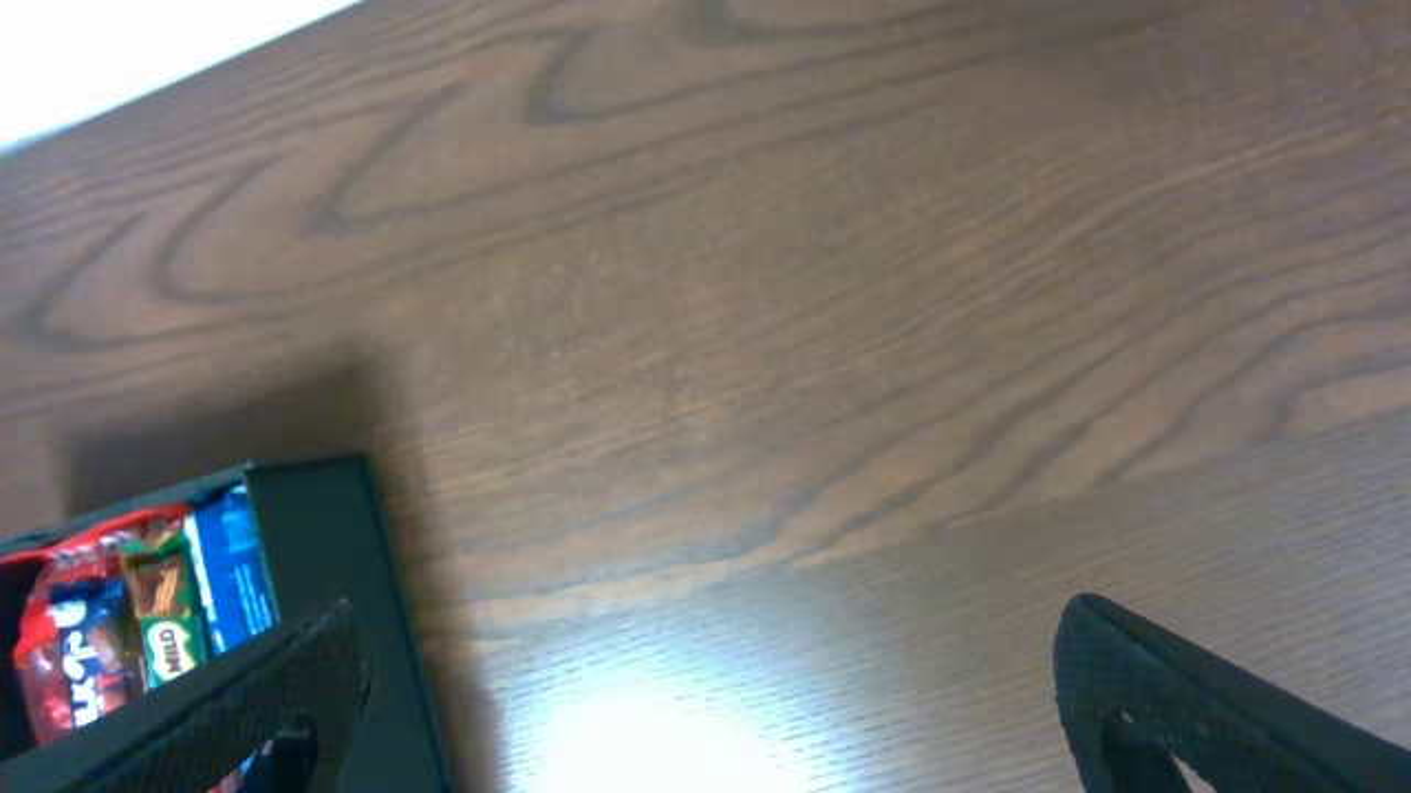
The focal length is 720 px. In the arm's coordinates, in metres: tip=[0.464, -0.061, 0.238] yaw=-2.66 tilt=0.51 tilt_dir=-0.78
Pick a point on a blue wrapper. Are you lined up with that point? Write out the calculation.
Blue wrapper: pixel (223, 536)
Going straight down, the gripper lands at: (789, 496)
Error right in the image: about -0.243 m
Error up in the image: about -0.018 m
Image right, in the arm's axes = (cos(yaw), sin(yaw)) = (cos(-2.66), sin(-2.66)) = (-0.886, -0.463)
Image up, in the arm's axes = (-sin(yaw), cos(yaw)) = (0.463, -0.886)
Move = error right * image right + error up * image up = -0.243 * (-0.886, -0.463) + (-0.018) * (0.463, -0.886) = (0.207, 0.128) m
Goal = tip + move = (0.464, -0.061) + (0.207, 0.128) = (0.671, 0.067) m
Distance to move = sqrt(0.207^2 + 0.128^2) = 0.243 m
Lined up (within 0.02 m)? 0.243 >= 0.02, so no
